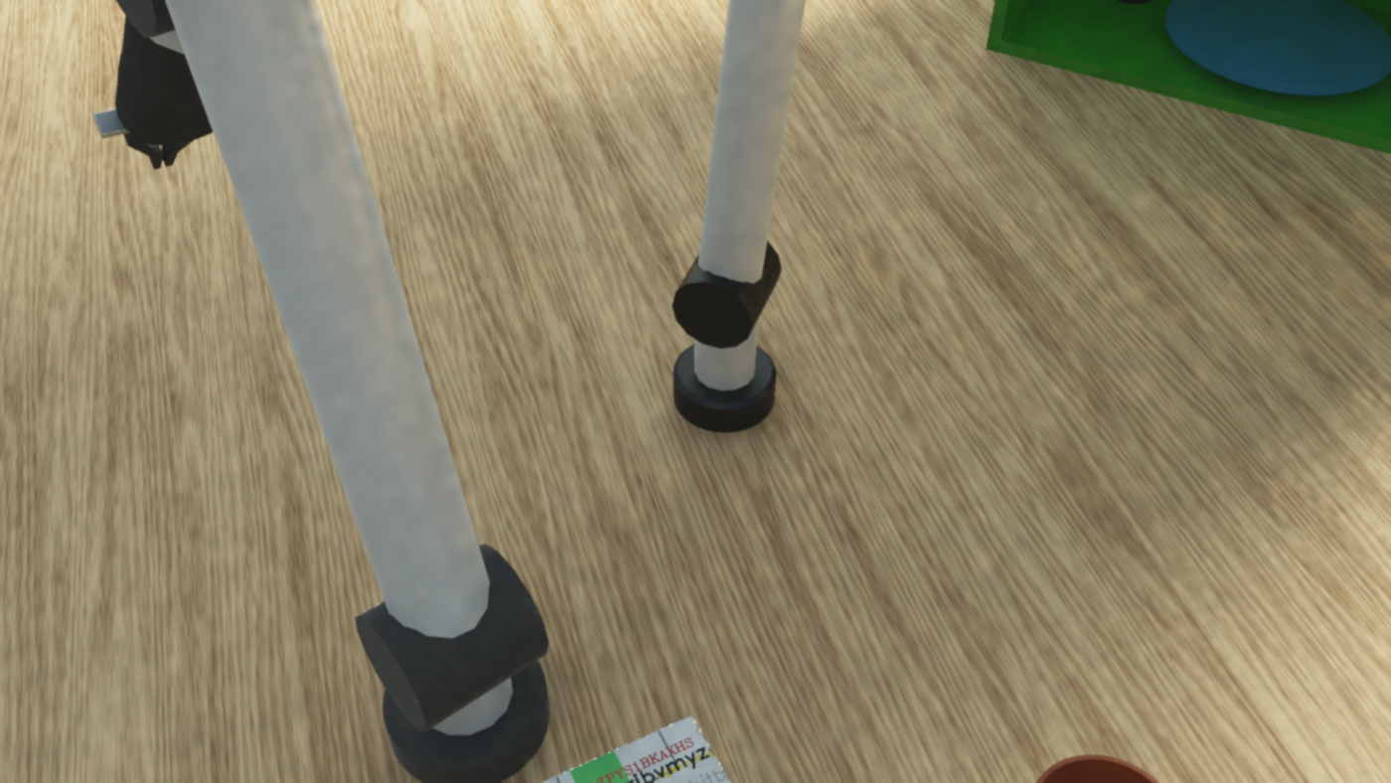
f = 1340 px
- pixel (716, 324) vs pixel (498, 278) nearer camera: pixel (716, 324)
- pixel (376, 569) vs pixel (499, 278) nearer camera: pixel (376, 569)
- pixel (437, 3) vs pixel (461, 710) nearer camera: pixel (461, 710)
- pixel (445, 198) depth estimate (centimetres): 132
